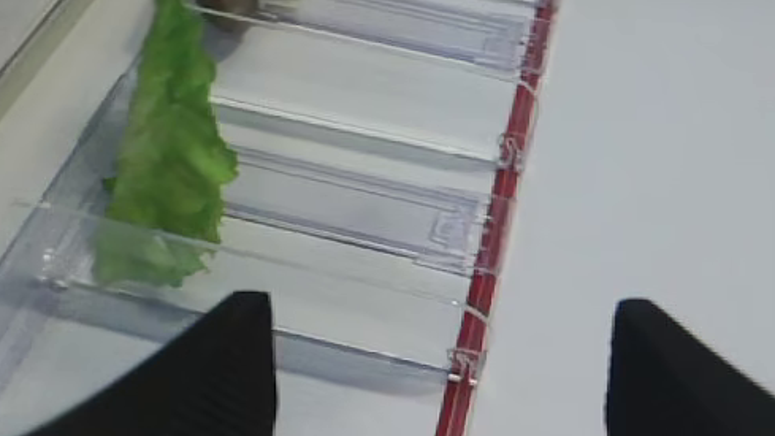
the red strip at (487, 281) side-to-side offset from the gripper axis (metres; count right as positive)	0.016
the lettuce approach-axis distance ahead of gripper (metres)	0.151
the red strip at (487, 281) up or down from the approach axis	down
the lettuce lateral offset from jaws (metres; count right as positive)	-0.099
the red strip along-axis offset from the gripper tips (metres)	0.181
